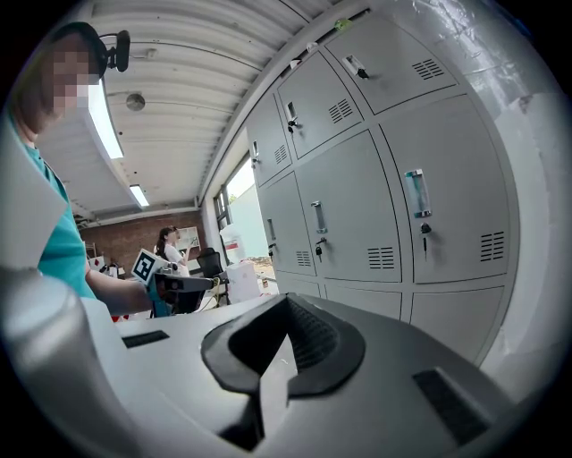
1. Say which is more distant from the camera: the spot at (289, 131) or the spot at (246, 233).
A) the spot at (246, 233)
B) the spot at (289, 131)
A
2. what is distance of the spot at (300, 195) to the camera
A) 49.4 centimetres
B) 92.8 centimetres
A
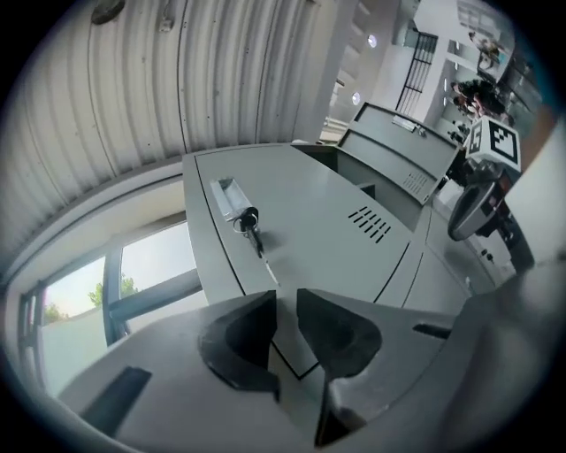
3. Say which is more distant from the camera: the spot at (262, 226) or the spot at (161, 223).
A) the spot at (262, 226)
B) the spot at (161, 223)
B
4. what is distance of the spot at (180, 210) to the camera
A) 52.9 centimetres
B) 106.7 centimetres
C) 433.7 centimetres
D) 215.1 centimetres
B
